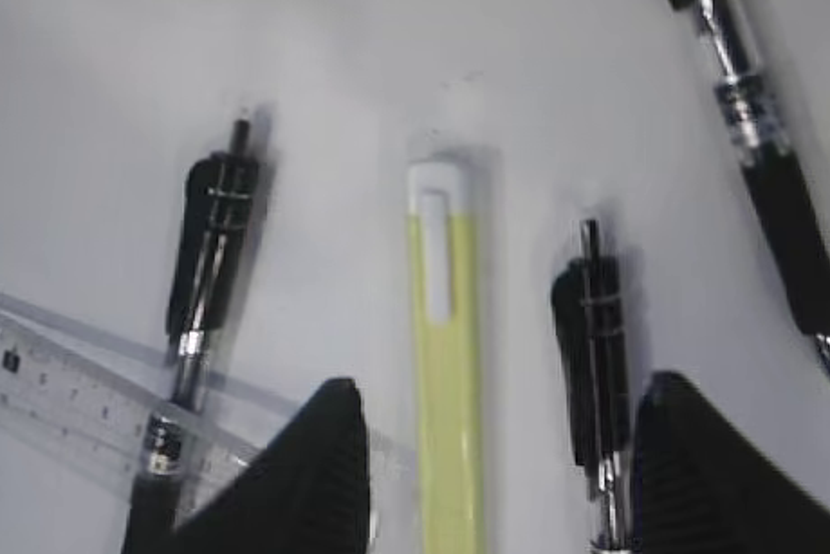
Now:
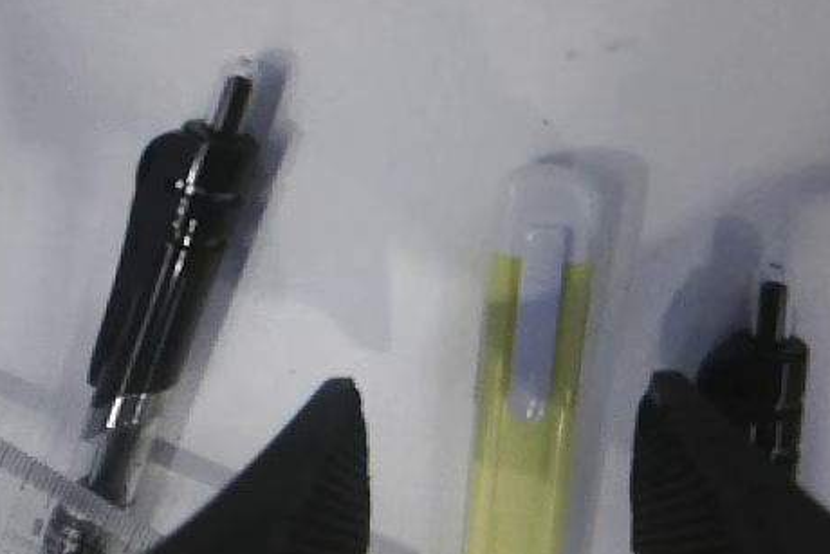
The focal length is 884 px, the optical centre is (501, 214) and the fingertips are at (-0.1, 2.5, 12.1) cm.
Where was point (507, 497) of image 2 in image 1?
[436, 384]
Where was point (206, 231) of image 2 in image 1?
[232, 221]
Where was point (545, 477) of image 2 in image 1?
[459, 365]
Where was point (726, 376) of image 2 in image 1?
[564, 281]
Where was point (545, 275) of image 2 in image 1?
[435, 225]
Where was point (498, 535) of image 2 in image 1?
[435, 414]
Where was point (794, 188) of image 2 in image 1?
[597, 156]
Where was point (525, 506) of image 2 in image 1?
[449, 389]
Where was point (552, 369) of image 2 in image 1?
[450, 289]
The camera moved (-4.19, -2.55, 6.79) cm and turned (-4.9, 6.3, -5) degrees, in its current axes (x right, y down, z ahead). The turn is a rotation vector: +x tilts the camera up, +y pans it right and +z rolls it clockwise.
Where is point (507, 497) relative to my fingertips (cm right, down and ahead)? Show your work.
Same point in image 1: (436, 384)
Lens distortion: small
Without the rotation = (436, 384) rotated by (4.9, -6.3, 5) degrees = (327, 298)
Disparity in y = 298 - 497 = -199 px
Pixels from centre = 298 - 214 = 84 px
Depth = (focal length * move down - pixels from centre * move ahead) / disparity = (884 * (-2.55) - 84 * 6.79) / (-199) = (-2254.2 - 570.36) / (-199) = -2824.56 / (-199) = 14.2 cm
Right of the camera = (x - centre x) * depth / focal length = (507 - 501) * 14.2 / 884 = 0.1 cm
Down from the camera = (y - centre y) * depth / focal length = (497 - 214) * 14.2 / 884 = 4.5 cm
From the fingertips = (right, down, depth) - fingertips = (0.1, 4.5, 14.2) - (-0.1, 2.5, 12.1) = (0.2, 2.0, 2.1) cm
Between the fingers? no
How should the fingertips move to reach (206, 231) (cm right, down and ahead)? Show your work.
Same point in image 1: (232, 221)
Lens distortion: small
Without the rotation = (232, 221) rotated by (4.9, -6.3, 5) degrees = (124, 115)
Disparity in y = 115 - 231 = -116 px
Pixels from centre = 115 - 214 = -99 px
Depth = (focal length * move down - pixels from centre * move ahead) / disparity = (884 * (-2.55) - (-99) * 6.79) / (-116) = (-2254.2 - (-672.21)) / (-116) = -1581.99 / (-116) = 13.6 cm
Right of the camera = (x - centre x) * depth / focal length = (206 - 501) * 13.6 / 884 = -4.5 cm
Down from the camera = (y - centre y) * depth / focal length = (231 - 214) * 13.6 / 884 = 0.3 cm
From the fingertips = (right, down, depth) - fingertips = (-4.5, 0.3, 13.6) - (-0.1, 2.5, 12.1) = (-4.4, -2.2, 1.5) cm
Between the fingers? no
